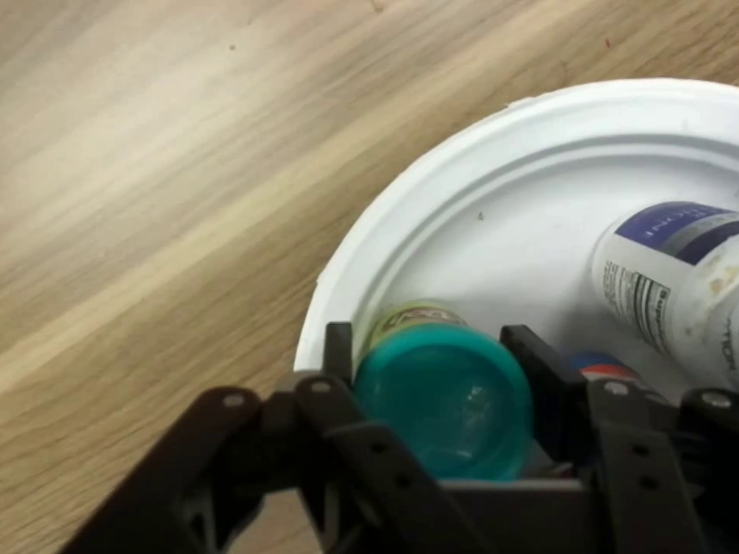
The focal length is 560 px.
distance from camera to point (489, 442) in inches?
6.1 in

Point (718, 324) or point (274, 319): which one is nearer the camera?
point (718, 324)

What distance separates point (258, 155) from the camera in inches?
7.7 in

How far into the scene is point (603, 108), counting from the camera in inches?
6.9 in

How far off is point (11, 193) from whoever took this picture in inches?
7.8 in

Point (648, 198) is how far from the camera in inches?
7.8 in

